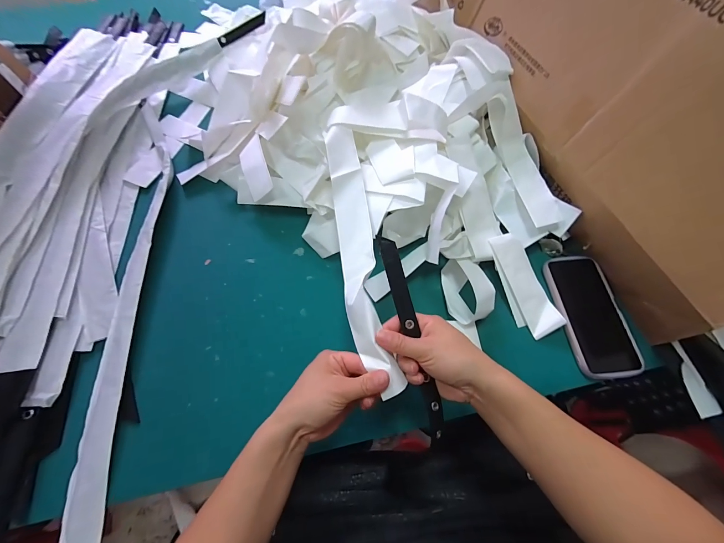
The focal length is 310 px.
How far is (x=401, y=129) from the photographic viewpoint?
1.511 feet

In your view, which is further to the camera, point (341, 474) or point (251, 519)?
point (341, 474)

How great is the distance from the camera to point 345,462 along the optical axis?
1.428 ft

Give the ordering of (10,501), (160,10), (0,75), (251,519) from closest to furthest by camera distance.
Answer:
(251,519)
(10,501)
(0,75)
(160,10)

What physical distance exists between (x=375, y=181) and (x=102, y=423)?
0.456 m

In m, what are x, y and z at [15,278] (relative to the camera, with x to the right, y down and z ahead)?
(-0.453, 0.009, 0.403)

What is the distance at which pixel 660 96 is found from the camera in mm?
349

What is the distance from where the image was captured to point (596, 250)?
17.87 inches

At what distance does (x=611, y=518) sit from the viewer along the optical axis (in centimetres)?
24.9

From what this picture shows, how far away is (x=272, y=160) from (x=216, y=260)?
186mm

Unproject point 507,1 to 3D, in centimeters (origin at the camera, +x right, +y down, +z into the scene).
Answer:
(23.3, -43.3, 49.5)

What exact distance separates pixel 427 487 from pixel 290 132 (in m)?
0.560

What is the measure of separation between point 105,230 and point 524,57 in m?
0.706

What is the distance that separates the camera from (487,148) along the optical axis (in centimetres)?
49.7

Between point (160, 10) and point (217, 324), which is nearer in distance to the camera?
point (217, 324)

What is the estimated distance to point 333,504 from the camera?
0.406 m

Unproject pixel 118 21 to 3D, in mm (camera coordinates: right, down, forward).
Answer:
(-595, -611, 753)

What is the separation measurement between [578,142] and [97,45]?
949 mm

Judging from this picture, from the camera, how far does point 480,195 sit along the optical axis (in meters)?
0.461

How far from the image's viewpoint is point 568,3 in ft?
1.361

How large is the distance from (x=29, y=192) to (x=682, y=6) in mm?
852

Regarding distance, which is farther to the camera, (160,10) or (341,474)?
(160,10)

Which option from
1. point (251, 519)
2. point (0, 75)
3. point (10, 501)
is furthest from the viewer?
point (0, 75)
